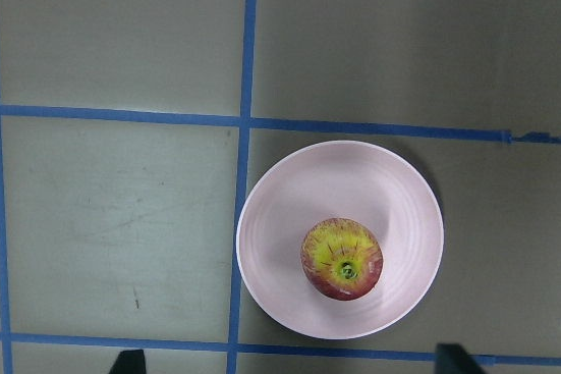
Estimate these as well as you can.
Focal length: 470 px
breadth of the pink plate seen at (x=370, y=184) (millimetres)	198
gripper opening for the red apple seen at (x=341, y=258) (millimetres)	70
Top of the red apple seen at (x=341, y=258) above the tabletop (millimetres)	75
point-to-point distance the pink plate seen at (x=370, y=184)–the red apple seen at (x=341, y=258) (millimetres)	94
